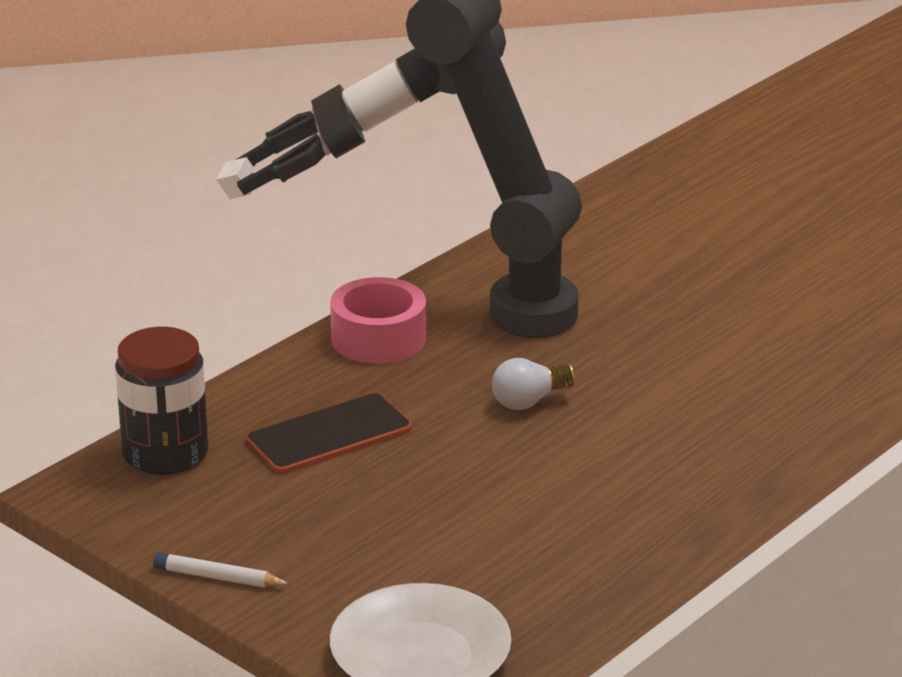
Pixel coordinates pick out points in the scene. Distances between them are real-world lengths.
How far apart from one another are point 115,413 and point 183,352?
1.359 metres

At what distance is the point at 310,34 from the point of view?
4857 millimetres

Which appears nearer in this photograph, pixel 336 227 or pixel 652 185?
pixel 652 185

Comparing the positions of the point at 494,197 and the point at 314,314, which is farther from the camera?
the point at 494,197

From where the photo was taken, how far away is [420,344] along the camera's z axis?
2.591 meters

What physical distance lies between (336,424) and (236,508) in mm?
167

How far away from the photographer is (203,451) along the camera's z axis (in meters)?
2.398

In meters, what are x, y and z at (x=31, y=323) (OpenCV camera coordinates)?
(-0.686, -0.025, 3.907)

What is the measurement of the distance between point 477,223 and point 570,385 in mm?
1738

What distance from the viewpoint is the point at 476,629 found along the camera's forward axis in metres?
2.159

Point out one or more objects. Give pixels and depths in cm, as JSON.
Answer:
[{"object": "bulb", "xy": [528, 382], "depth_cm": 245.9}, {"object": "plate", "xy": [420, 633], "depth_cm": 216.2}]

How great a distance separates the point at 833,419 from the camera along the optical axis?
97.59 inches

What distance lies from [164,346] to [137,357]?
0.032m

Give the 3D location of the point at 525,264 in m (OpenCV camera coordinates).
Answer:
(0.080, -0.080, 2.593)

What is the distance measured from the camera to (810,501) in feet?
7.714

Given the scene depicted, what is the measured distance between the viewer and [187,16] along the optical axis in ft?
15.696

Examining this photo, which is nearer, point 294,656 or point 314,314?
point 294,656

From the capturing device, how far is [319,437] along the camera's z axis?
2431 millimetres
